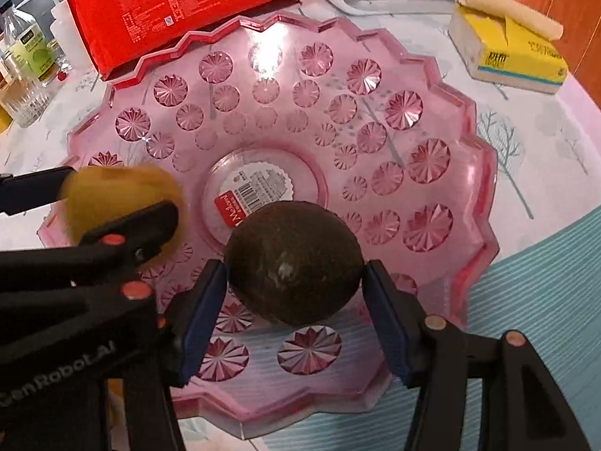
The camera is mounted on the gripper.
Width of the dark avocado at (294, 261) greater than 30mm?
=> yep
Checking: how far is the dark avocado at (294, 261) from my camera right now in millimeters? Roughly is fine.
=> Around 101mm.
